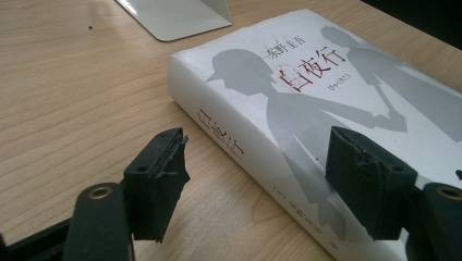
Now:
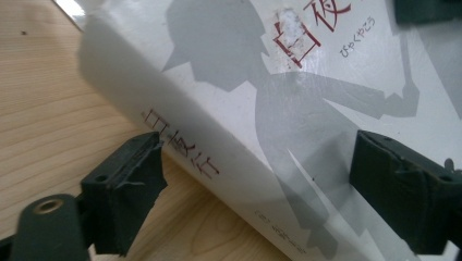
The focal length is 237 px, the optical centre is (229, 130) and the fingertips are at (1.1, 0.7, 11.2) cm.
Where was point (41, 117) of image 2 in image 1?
[111, 100]
